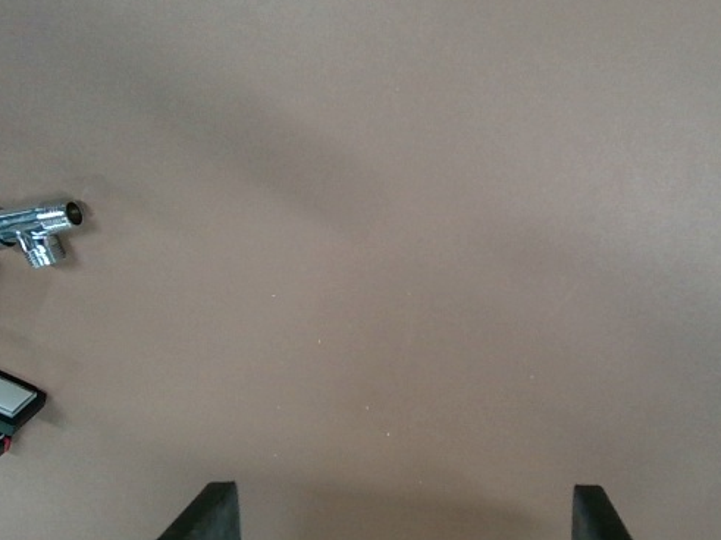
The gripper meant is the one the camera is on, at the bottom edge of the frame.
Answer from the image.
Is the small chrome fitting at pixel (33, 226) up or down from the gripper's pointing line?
up

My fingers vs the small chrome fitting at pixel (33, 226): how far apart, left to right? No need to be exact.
9 inches left

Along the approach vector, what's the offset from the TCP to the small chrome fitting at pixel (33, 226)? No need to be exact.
7 inches

